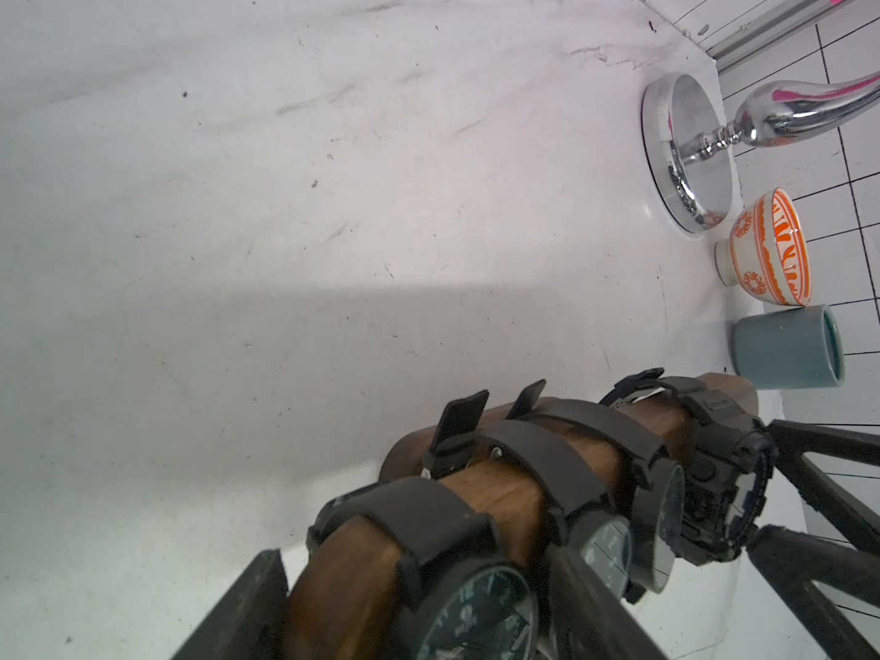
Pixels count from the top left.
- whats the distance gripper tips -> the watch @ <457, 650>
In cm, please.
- The watch @ <457, 650> is located 2 centimeters from the end effector's fingertips.
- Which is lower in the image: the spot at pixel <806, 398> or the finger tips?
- The finger tips are lower in the image.
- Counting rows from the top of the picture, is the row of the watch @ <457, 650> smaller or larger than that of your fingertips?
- The row number is larger for the watch @ <457, 650>.
